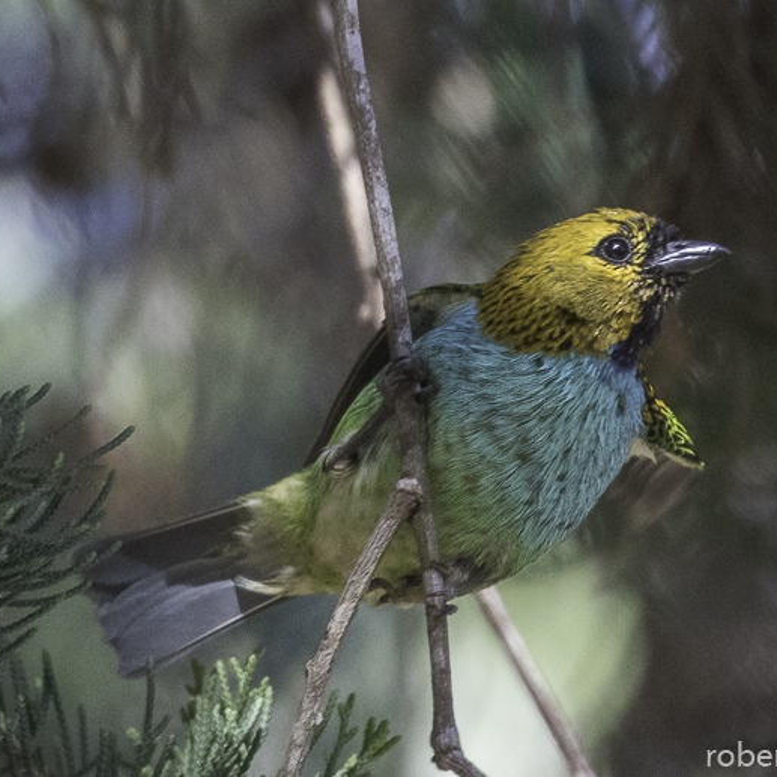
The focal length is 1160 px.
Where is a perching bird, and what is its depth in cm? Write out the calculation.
Location: (484, 444)
Opposite edges: (119, 651), (723, 254)
Apparent size = √((723 - 119)² + (651 - 254)²) = 723 px
Actual size ≈ 12.5 cm
Distance = focal length × actual size / apparent size = 1160 × 12.5 / 723 = 20.1 cm
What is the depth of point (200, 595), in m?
0.23
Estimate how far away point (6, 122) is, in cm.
28.6
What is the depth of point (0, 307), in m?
0.28
